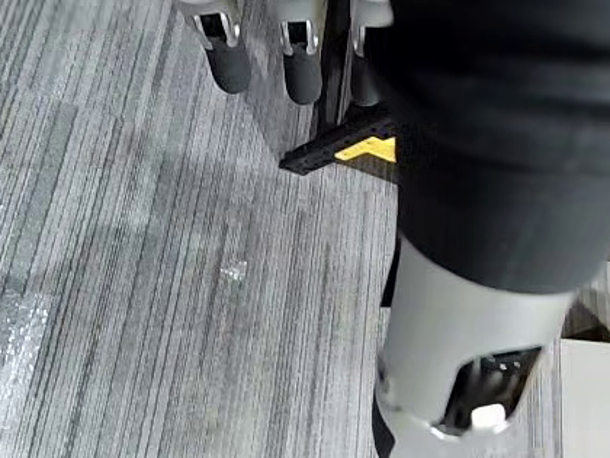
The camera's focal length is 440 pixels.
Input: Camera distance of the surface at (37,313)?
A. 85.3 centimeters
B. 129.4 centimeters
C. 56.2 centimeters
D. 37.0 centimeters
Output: C
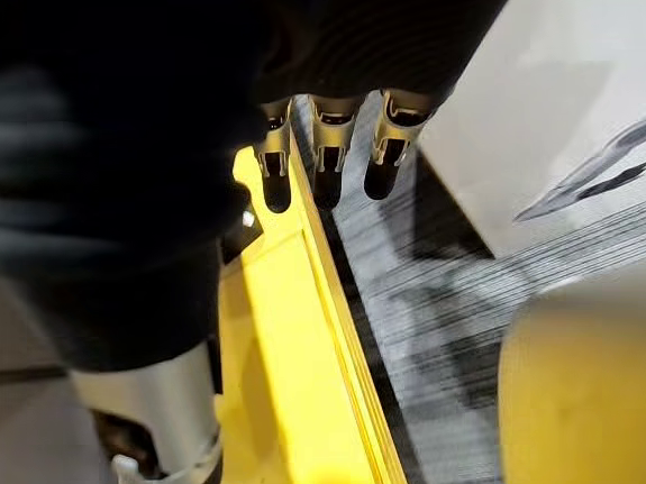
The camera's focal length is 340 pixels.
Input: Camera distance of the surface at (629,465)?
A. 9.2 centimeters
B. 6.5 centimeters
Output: A
